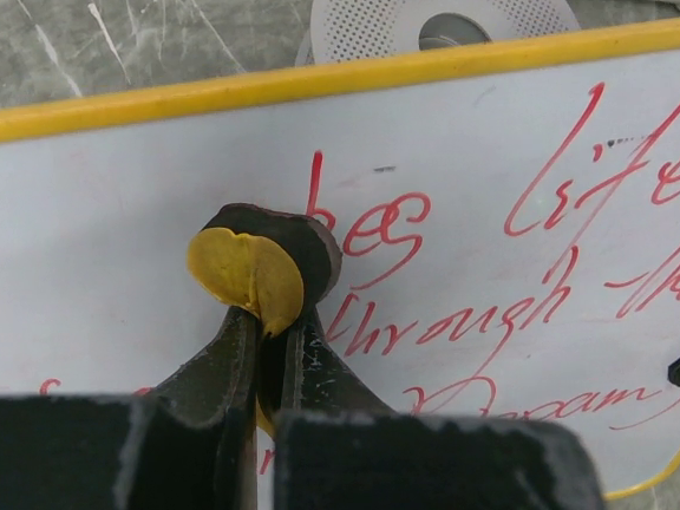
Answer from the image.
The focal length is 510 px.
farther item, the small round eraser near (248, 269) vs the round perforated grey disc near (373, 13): the round perforated grey disc
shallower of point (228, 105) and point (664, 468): point (228, 105)
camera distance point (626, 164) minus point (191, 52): -215mm
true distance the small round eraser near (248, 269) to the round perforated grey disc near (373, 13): 267mm
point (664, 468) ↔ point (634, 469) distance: 21mm
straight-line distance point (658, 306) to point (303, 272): 146mm
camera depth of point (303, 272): 121mm
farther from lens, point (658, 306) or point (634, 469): point (634, 469)
